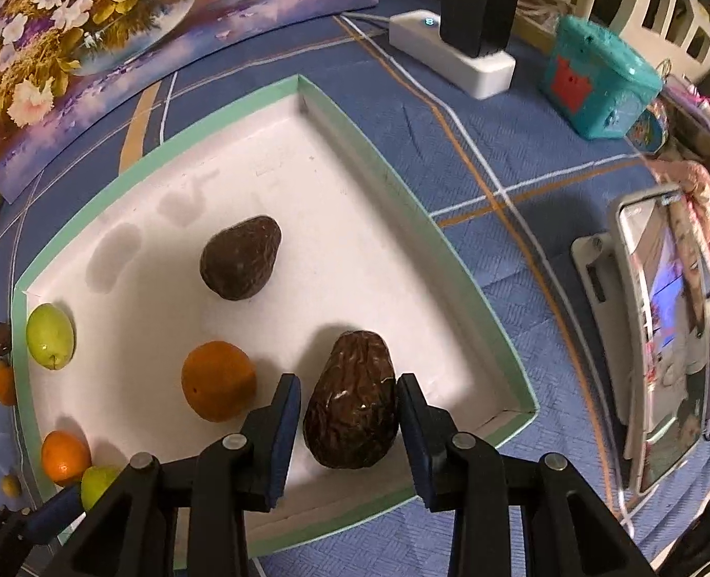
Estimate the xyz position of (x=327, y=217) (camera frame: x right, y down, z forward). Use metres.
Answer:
(-0.014, -0.037, 0.160)

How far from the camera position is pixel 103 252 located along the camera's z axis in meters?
0.170

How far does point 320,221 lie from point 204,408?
0.347 ft

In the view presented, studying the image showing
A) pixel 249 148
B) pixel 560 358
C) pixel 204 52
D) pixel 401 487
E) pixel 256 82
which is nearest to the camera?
pixel 401 487

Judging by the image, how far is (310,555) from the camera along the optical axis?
10.8cm

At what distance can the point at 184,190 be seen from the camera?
17.7 cm

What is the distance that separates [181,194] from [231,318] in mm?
97

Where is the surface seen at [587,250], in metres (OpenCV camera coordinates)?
(0.132, -0.023, 0.143)

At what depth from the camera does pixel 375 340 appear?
122mm

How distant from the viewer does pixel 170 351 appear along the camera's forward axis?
14.3 cm

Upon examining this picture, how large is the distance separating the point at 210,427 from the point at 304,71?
26.1 centimetres

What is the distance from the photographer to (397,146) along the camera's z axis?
0.174m

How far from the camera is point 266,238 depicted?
0.136 metres

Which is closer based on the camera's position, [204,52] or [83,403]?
[83,403]

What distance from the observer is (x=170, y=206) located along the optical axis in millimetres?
174

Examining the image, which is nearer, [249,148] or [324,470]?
[324,470]

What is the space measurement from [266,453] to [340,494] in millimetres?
72

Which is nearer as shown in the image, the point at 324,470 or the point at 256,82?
the point at 324,470

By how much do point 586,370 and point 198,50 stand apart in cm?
43.1

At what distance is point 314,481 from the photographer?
0.394ft

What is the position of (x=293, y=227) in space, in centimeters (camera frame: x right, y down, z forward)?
(-3.2, -3.2, 16.0)

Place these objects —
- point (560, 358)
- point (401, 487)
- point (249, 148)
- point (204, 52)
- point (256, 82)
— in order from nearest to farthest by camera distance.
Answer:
1. point (401, 487)
2. point (560, 358)
3. point (249, 148)
4. point (256, 82)
5. point (204, 52)

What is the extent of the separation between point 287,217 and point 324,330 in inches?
2.55
